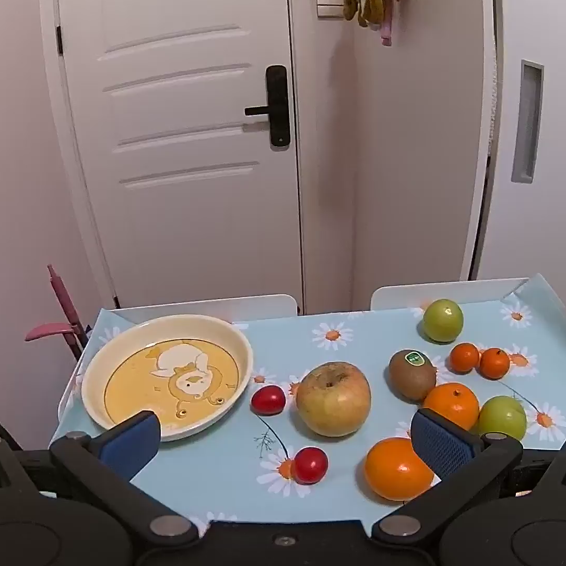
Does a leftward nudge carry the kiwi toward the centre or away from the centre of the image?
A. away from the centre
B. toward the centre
B. toward the centre
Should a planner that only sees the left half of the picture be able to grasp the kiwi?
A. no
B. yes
A. no
